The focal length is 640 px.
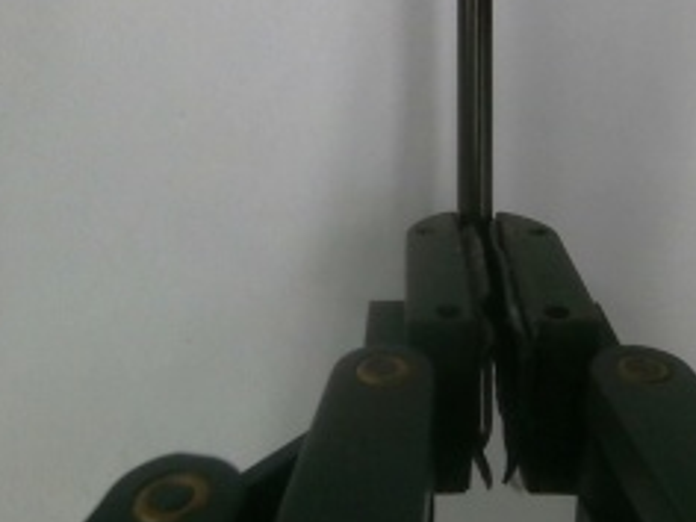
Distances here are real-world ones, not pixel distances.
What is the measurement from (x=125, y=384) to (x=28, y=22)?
0.06m

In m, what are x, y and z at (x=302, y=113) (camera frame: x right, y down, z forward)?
(-0.008, -0.026, 0.114)

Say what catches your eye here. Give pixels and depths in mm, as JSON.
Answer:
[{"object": "thin wand", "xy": [473, 51], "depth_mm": 87}]

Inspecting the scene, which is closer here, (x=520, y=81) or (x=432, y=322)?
(x=432, y=322)

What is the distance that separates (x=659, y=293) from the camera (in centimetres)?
11.8

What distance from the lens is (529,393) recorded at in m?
0.07

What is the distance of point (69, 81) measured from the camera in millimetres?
113

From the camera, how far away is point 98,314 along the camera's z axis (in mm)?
115

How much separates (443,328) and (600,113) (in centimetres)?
6.6

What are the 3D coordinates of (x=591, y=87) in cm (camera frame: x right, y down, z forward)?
(4.6, -3.3, 11.5)

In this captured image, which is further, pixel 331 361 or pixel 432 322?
pixel 331 361

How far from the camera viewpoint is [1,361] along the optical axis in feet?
0.38

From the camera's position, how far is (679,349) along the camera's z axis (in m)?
0.12

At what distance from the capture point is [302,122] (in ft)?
0.37

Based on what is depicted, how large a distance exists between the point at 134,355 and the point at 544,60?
0.09 m

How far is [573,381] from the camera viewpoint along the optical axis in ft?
0.24
